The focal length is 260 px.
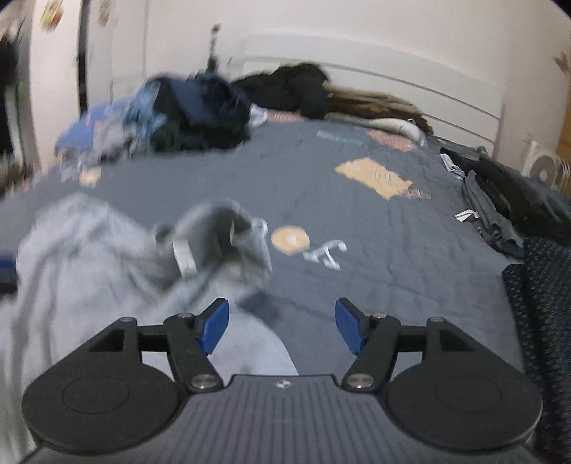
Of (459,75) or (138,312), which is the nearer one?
(138,312)

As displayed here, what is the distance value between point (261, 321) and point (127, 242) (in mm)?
230

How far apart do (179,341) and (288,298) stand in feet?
0.774

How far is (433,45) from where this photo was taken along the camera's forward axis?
1.048m

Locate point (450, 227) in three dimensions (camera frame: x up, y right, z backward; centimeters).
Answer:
(2.7, 35.7, -48.8)

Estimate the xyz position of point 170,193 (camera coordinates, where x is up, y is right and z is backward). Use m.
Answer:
(0.089, -0.218, -0.476)

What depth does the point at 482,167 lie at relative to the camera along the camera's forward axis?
1.893 ft

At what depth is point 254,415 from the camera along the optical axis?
0.045 metres

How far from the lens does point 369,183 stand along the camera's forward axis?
0.625m

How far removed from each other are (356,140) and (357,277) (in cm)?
76.4

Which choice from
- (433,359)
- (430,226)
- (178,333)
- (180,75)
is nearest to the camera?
(433,359)

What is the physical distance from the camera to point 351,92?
3.788 ft

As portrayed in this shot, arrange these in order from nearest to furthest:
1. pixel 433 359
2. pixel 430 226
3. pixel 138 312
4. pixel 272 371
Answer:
pixel 433 359 → pixel 272 371 → pixel 138 312 → pixel 430 226

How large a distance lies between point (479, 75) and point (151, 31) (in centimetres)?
257.5

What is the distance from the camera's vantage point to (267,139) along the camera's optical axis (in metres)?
0.822

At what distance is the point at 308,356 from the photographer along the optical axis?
245 millimetres

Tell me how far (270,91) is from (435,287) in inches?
48.61

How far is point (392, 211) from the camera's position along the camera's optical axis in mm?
521

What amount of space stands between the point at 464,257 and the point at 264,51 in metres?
1.672

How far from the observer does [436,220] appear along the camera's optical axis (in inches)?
20.05

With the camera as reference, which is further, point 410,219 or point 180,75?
point 180,75

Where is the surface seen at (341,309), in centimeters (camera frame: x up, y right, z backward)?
(-3.3, 2.7, -11.9)

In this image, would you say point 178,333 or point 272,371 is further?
point 272,371
